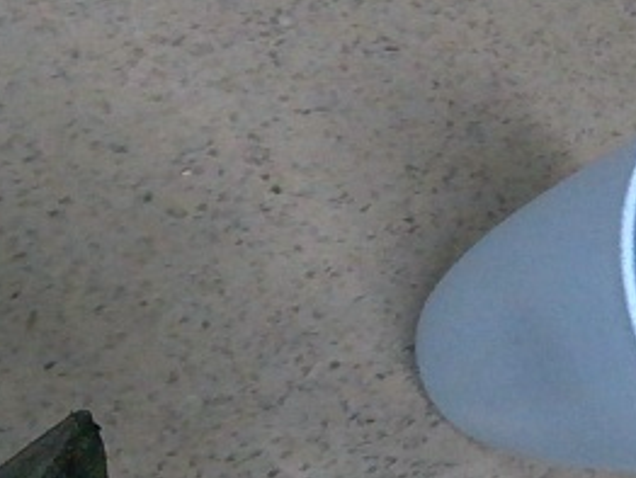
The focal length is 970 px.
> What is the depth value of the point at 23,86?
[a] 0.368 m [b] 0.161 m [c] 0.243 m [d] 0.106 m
[c] 0.243 m
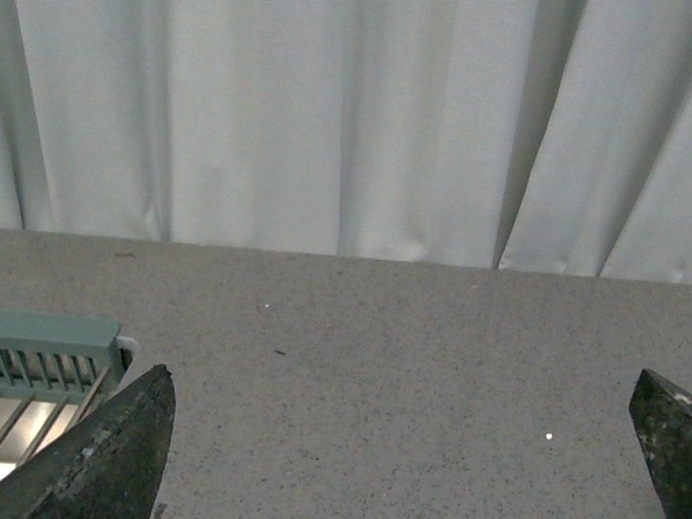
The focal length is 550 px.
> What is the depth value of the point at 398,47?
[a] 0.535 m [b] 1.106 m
[a] 0.535 m
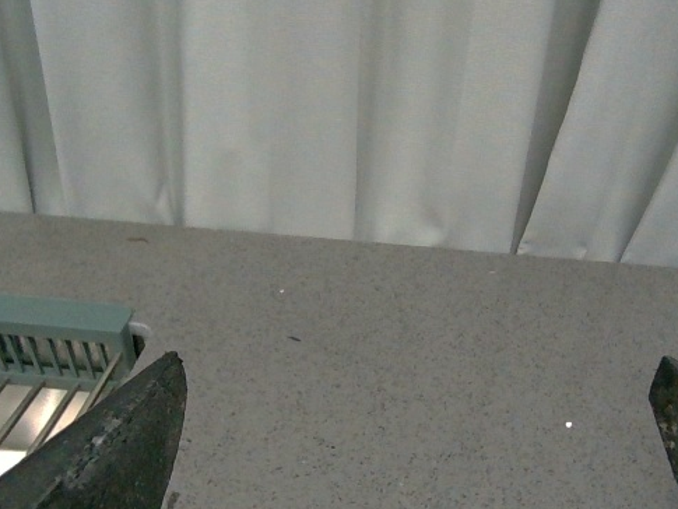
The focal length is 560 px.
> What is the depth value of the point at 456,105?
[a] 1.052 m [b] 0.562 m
[b] 0.562 m
